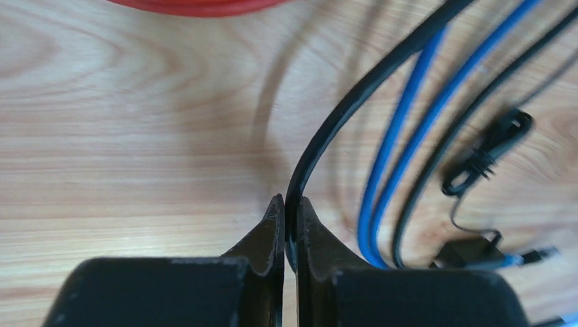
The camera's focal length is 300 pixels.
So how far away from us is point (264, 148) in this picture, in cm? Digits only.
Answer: 14.0
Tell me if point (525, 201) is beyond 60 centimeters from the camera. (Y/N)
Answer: N
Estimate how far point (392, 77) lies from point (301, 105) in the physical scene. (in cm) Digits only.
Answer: 4.6
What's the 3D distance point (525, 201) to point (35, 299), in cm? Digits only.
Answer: 35.4
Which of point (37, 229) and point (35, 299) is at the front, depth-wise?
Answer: point (37, 229)
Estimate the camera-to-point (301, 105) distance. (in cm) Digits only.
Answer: 13.3
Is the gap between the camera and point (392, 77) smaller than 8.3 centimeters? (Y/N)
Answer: N
